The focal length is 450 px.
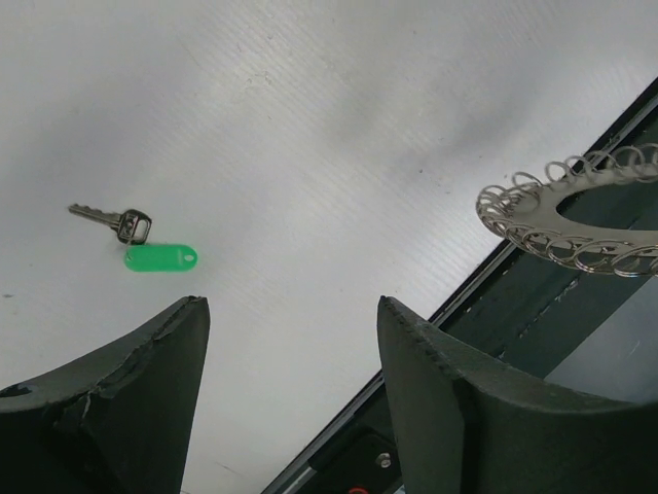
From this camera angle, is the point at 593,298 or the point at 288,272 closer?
the point at 288,272

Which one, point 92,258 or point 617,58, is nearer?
point 92,258

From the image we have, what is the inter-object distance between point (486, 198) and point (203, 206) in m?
0.22

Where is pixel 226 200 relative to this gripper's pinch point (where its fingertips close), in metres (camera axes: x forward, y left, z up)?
(0.160, 0.059, 0.052)

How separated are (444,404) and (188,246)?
0.26 metres

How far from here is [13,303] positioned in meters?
0.29

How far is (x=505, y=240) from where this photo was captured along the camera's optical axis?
381 millimetres

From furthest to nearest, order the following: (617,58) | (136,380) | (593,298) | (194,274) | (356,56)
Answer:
1. (593,298)
2. (617,58)
3. (194,274)
4. (356,56)
5. (136,380)

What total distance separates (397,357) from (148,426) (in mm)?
64

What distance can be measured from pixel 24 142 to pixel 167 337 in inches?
9.34

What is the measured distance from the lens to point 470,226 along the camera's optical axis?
14.44 inches

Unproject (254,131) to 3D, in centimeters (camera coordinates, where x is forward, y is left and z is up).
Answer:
(29.7, 5.0, 7.7)

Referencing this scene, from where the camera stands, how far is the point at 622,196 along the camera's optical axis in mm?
398

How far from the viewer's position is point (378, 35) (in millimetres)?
297

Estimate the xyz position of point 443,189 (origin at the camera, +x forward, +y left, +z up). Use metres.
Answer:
(0.349, -0.087, 0.044)

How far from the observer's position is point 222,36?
27.2 cm

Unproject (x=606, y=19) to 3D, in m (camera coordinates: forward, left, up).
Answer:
(0.335, -0.199, 0.164)

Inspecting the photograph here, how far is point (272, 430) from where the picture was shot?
39.0 cm

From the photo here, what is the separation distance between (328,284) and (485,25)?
214 millimetres

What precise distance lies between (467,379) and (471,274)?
318 mm

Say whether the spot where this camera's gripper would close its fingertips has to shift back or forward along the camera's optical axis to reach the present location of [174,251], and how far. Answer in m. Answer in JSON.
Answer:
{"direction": "forward", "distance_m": 0.152}

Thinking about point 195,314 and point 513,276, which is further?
point 513,276

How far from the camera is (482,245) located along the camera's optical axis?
0.38 metres

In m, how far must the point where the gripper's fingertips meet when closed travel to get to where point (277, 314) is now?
0.21

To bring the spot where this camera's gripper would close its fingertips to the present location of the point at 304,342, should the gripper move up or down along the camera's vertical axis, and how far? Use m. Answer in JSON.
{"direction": "down", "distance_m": 0.058}

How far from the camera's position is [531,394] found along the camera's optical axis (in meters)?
0.07

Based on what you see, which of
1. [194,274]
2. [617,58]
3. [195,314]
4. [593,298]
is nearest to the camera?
[195,314]
